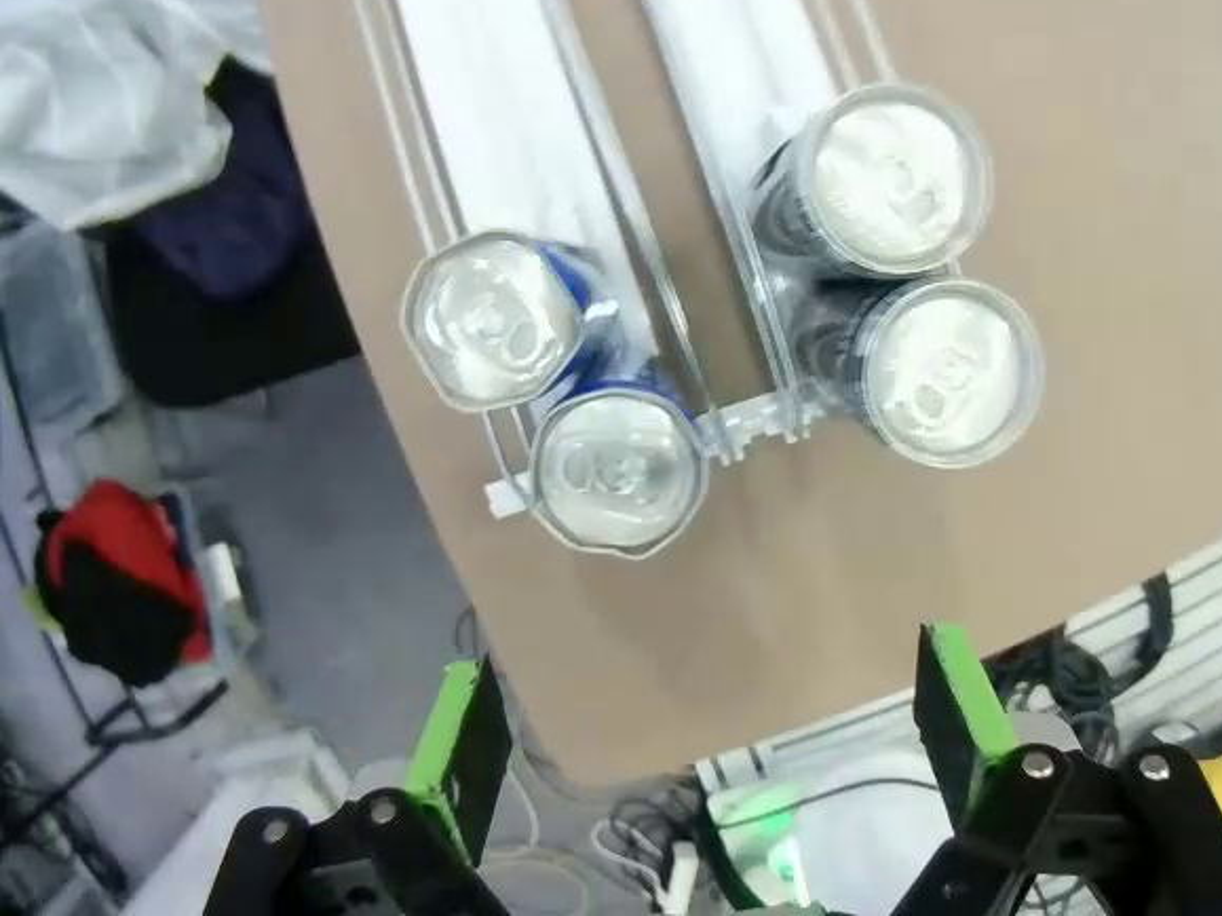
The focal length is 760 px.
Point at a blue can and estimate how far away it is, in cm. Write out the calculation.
Pixel: (509, 313)
Endpoints: (469, 236), (546, 391)
Size in pixels = √((546 − 469)² + (391 − 236)²) = 173 px
Physical size ≈ 4.9 cm
Depth = focal length × physical size ÷ size in pixels = 760 × 4.9 ÷ 173 = 21.5 cm
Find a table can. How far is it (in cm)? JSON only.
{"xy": [879, 193], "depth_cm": 19.9}
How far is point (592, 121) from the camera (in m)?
0.331
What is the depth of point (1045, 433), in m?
0.366
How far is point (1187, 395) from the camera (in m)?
0.365
